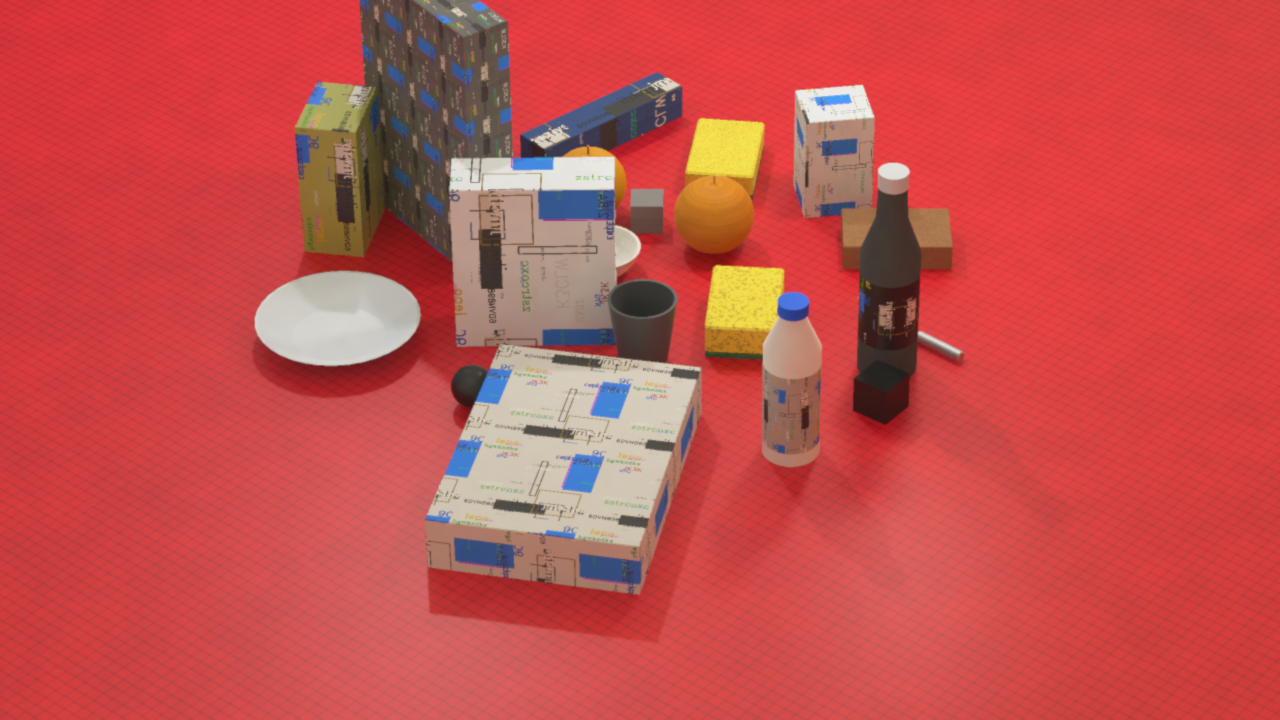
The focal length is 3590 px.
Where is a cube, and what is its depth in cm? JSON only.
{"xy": [881, 392], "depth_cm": 349.7}
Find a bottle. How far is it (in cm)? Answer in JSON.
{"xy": [889, 279], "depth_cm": 350.0}
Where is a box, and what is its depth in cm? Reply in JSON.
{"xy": [435, 100], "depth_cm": 365.6}
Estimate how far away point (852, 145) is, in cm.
377.2
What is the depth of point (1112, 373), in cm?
358.2
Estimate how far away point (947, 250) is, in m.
3.722
